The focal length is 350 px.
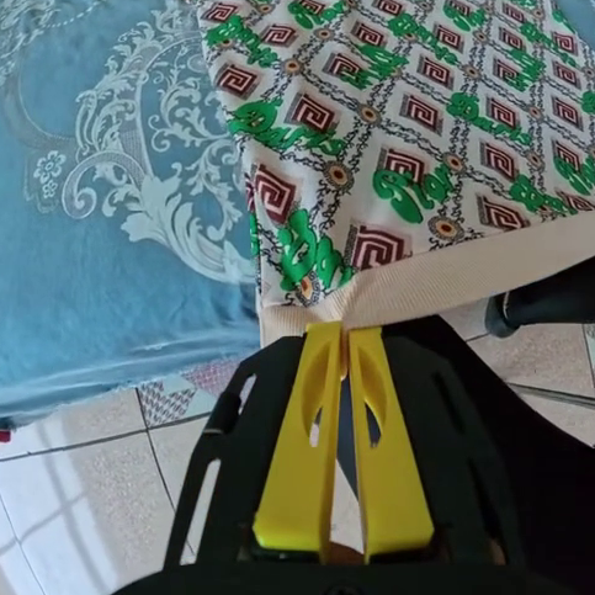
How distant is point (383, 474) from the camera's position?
0.219 feet

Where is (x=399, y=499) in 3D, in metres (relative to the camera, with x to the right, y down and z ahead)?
(0.020, 0.042, 0.061)

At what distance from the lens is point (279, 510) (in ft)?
0.202

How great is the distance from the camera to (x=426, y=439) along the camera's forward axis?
73mm

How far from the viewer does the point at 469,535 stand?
5.1 cm

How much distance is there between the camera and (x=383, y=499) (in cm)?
6.2

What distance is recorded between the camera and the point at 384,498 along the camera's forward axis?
62 mm

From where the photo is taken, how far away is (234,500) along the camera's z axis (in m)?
0.064

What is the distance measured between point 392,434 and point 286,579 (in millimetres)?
42

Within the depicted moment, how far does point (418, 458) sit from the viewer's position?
0.227 feet

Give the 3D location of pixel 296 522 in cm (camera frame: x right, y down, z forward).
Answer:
(-0.1, 4.4, 5.9)

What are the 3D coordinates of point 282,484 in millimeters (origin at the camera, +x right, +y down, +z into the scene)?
(-4, 40, 67)

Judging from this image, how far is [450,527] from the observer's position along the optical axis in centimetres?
5.4
